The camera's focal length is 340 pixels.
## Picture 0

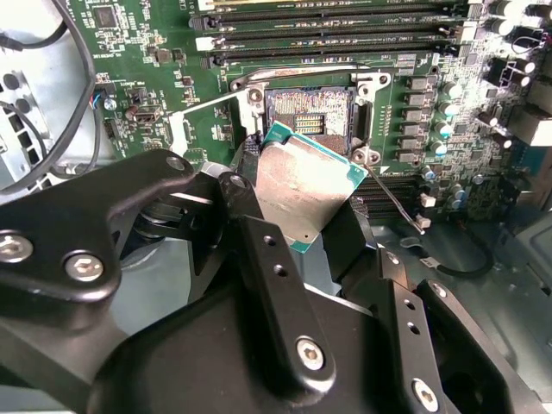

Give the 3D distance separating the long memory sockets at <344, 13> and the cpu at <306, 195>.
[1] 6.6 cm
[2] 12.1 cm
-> 2
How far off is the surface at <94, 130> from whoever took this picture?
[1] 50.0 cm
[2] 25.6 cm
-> 2
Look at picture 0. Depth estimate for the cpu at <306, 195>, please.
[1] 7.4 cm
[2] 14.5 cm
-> 2
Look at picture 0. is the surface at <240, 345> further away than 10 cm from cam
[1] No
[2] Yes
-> 1
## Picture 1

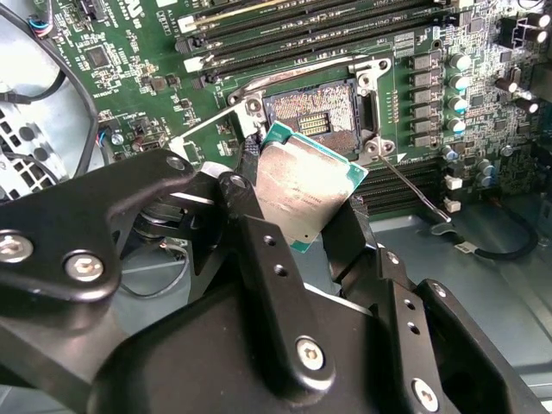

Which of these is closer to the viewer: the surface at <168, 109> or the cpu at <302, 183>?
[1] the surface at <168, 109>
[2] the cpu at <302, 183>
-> 2
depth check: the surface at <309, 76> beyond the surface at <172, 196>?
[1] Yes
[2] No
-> 1
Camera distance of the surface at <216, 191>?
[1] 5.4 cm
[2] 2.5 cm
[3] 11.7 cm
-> 3
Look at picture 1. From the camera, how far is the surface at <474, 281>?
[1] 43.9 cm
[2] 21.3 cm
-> 2
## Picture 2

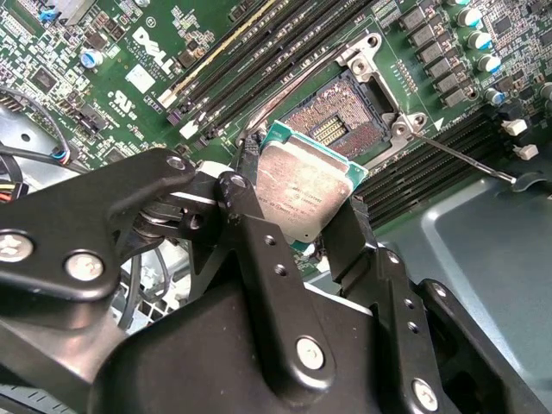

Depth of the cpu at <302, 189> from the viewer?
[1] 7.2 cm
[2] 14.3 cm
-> 2
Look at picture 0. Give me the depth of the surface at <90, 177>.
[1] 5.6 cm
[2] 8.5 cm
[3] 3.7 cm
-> 2
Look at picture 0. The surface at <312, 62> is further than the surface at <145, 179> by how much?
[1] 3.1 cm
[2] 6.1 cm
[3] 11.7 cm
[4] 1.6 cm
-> 3
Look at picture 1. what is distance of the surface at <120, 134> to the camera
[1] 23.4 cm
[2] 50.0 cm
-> 1
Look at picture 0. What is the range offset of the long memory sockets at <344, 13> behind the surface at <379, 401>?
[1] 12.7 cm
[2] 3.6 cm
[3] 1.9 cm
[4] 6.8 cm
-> 1
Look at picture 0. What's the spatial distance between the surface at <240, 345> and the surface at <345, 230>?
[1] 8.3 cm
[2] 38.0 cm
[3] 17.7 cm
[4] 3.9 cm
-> 1
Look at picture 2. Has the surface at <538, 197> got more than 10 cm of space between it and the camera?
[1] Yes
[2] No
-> 1
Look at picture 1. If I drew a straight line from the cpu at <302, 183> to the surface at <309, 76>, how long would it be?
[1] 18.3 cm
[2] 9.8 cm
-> 2
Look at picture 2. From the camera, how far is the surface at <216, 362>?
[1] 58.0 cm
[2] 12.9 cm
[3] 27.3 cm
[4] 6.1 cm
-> 4
